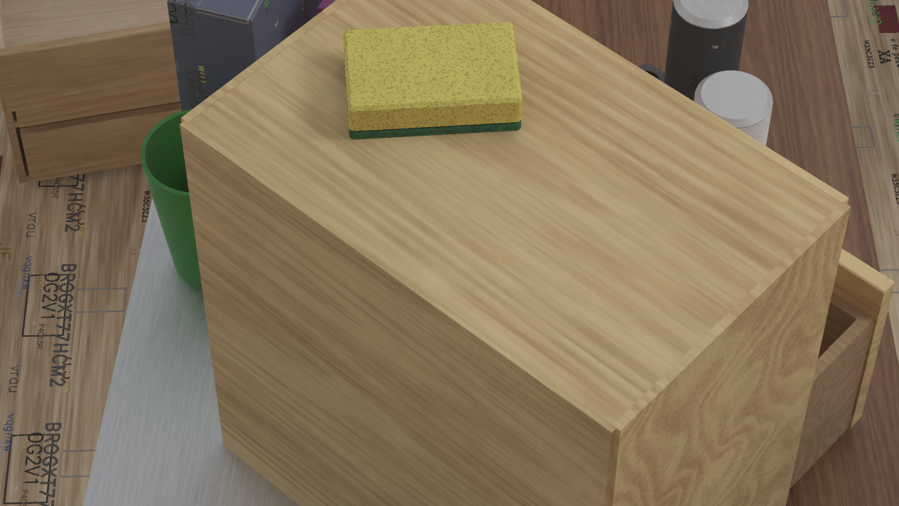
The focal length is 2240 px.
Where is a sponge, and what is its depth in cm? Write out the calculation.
Position in the image: (432, 80)
Edge pixels: (345, 85), (518, 75)
Span in the image = sqrt((518 - 345)**2 + (85 - 75)**2) = 173 px
True span ~ 9.6 cm
Depth = focal length * true span / span in the image = 2240 * 9.6 / 173 = 124.3 cm
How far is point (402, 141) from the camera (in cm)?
124.0
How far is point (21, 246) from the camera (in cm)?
267.7
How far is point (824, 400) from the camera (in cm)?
141.4
